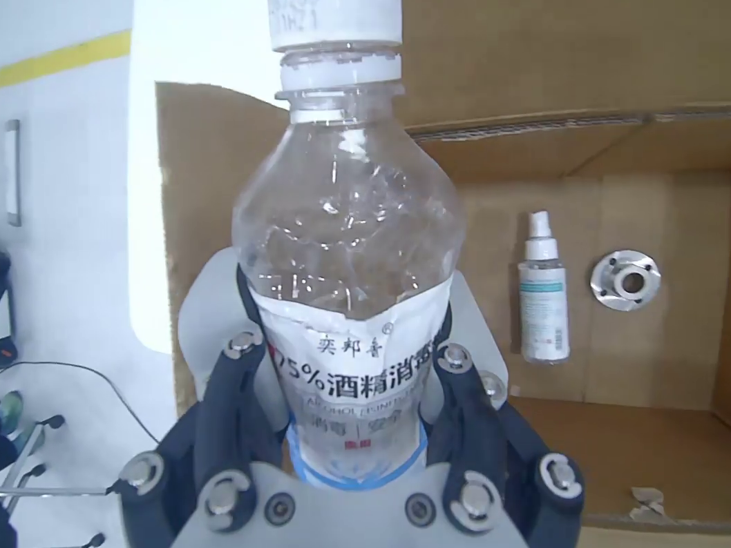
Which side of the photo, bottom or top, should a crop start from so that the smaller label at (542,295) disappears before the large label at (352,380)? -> Top
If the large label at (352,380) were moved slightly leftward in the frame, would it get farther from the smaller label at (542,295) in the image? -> Yes
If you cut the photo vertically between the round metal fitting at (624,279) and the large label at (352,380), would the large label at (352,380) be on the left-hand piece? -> Yes
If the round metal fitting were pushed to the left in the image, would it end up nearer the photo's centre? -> Yes
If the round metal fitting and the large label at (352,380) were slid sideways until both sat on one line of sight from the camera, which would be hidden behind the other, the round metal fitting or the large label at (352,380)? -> The round metal fitting
